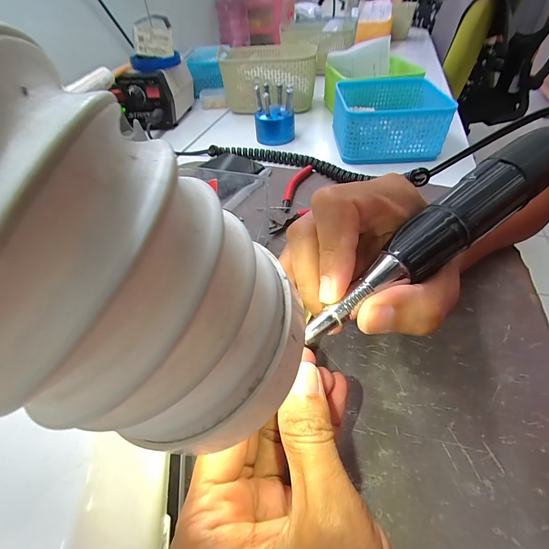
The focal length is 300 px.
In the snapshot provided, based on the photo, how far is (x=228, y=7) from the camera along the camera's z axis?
0.763 m

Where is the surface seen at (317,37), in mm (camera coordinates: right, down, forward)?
(94, -516, 655)

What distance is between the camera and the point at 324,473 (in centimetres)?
9.8

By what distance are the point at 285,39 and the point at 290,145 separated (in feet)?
1.343

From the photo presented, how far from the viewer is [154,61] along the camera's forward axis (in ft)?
1.572

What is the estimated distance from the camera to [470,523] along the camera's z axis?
140mm

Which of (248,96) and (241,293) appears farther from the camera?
(248,96)

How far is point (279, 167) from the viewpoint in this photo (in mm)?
390

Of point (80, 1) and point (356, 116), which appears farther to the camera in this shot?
point (80, 1)

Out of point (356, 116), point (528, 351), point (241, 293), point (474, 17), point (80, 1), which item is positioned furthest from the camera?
point (474, 17)

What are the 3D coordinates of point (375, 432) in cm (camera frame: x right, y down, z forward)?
(5.7, 8.8, 16.8)

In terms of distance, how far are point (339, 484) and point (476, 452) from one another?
0.110 meters

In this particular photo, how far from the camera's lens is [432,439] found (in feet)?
0.540

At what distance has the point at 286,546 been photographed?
91 mm

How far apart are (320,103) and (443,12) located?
0.806 metres

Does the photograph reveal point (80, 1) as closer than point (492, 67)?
Yes

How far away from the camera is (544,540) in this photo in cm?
13.4

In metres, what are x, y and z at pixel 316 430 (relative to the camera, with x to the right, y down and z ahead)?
(0.015, 0.057, 0.109)

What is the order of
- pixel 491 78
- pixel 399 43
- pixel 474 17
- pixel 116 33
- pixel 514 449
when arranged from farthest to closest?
pixel 491 78 → pixel 399 43 → pixel 474 17 → pixel 116 33 → pixel 514 449

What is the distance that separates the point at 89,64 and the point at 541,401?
0.785 metres

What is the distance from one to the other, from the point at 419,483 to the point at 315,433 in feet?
0.285

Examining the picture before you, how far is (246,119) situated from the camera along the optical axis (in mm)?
549

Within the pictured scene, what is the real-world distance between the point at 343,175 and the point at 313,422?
0.978 feet
